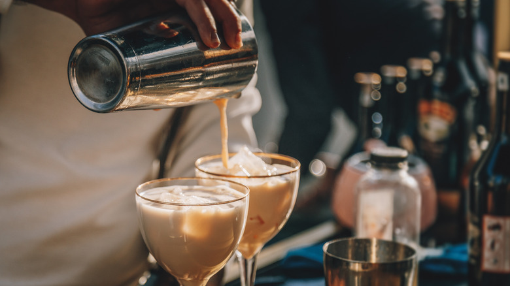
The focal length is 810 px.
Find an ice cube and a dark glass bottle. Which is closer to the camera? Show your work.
Ice cube: pixel (248, 164), depth ≈ 73.5 cm
Dark glass bottle: pixel (413, 97), depth ≈ 105.4 cm
Comparison: 73.5 < 105.4
Closer: ice cube
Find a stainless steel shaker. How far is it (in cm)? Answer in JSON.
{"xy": [159, 66], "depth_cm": 62.0}
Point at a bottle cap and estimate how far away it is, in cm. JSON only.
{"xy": [388, 155], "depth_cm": 85.5}
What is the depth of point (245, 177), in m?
0.707
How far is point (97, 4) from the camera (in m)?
0.689
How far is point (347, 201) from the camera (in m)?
0.982
